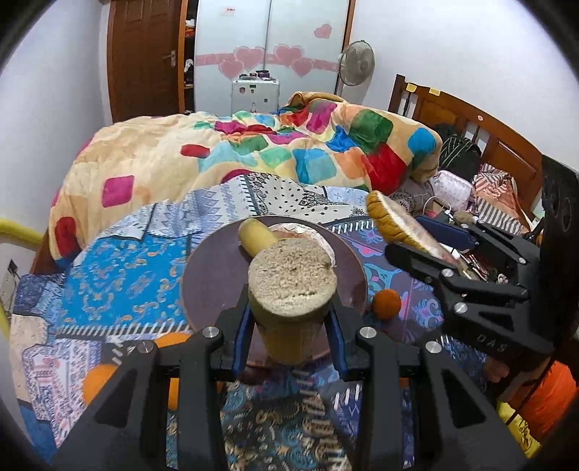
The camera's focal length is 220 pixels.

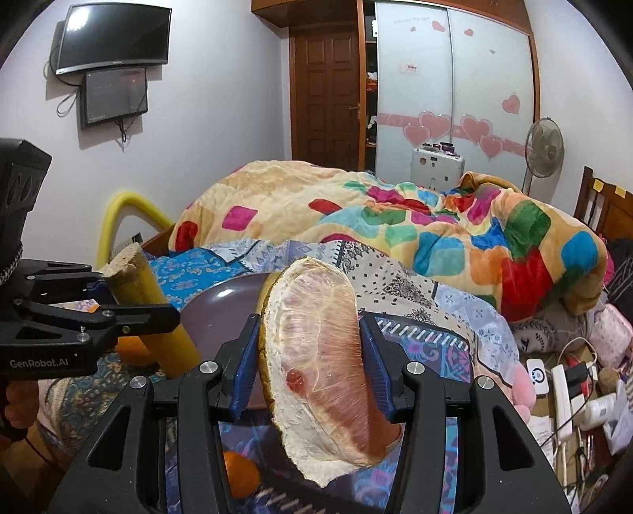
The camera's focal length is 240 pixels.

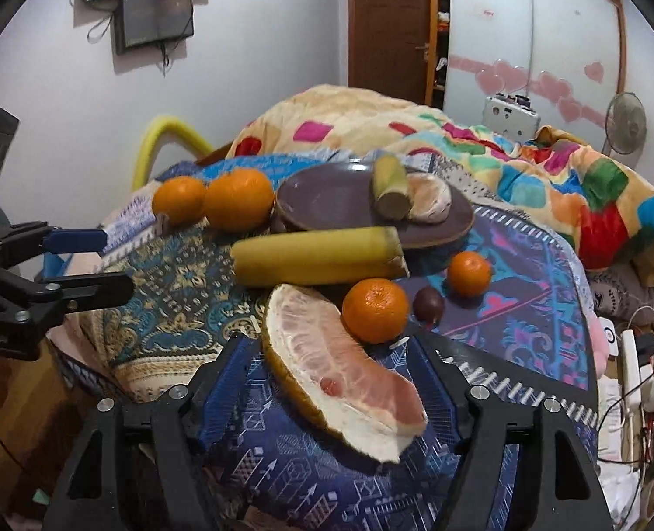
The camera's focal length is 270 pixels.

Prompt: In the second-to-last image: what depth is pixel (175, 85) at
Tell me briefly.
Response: 107.3 cm, roughly.

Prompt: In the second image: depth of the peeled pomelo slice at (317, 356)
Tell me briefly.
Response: Maybe 9.6 cm.

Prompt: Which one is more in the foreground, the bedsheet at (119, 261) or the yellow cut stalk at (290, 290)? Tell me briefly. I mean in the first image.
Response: The yellow cut stalk.

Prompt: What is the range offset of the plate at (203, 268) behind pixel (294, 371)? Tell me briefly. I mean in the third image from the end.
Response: Estimated 6.3 cm.

